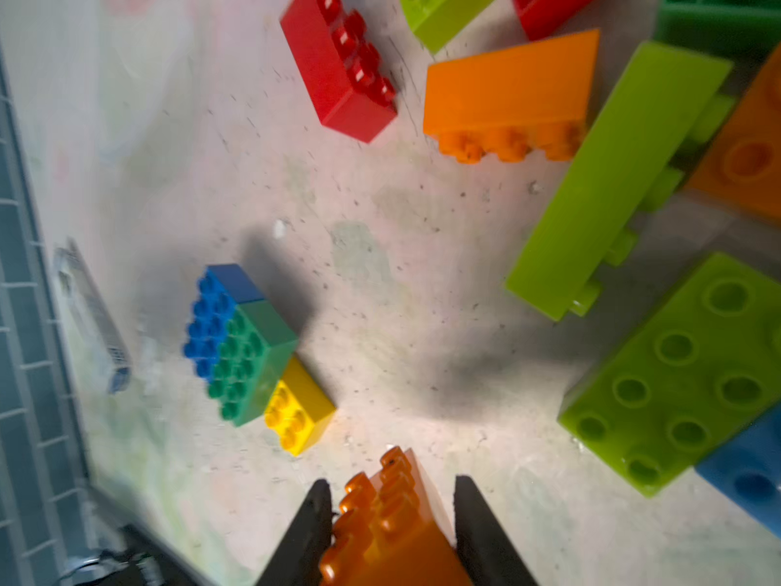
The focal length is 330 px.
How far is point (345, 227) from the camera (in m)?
0.179
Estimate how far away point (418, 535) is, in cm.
6.7
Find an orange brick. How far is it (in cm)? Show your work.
Position in the image: (505, 100)
Endpoints: (425, 100), (589, 95)
Size in the image = √((589 - 425)² + (100 - 95)²) = 164 px
True size ≈ 4.7 cm
Distance = focal length · true size / size in the image = 330 · 4.7 / 164 = 9.5 cm
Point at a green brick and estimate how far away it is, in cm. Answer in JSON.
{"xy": [737, 338], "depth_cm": 8.3}
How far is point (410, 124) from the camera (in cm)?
15.0
